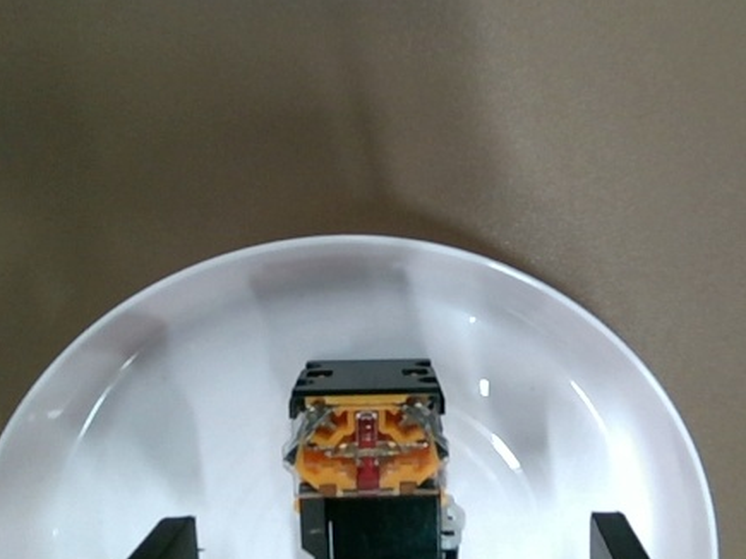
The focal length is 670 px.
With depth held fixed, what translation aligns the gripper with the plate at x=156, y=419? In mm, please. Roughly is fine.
Left: 60 millimeters / up: 25 millimeters

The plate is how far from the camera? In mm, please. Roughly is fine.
166 millimeters

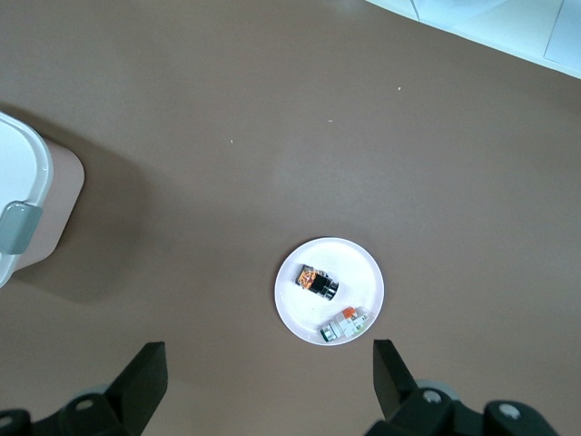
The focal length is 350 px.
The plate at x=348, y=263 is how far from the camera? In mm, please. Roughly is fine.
600 millimeters

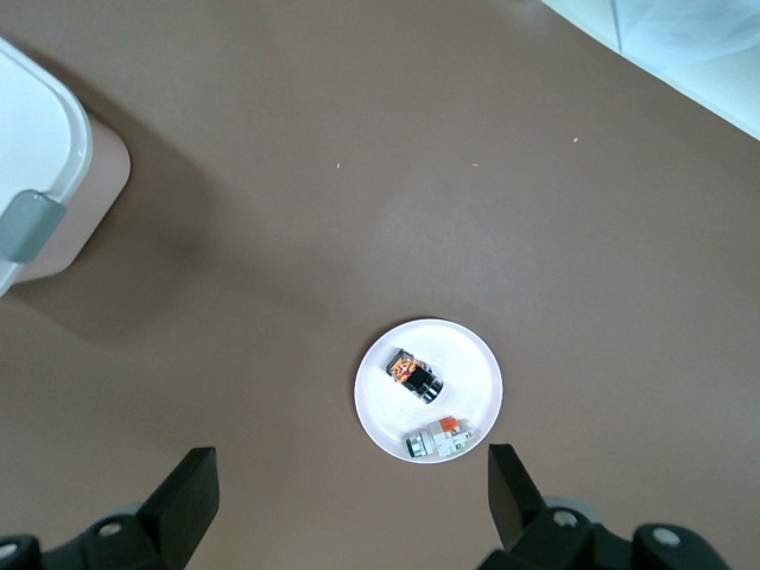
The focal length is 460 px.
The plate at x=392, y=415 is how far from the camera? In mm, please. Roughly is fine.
585 millimeters

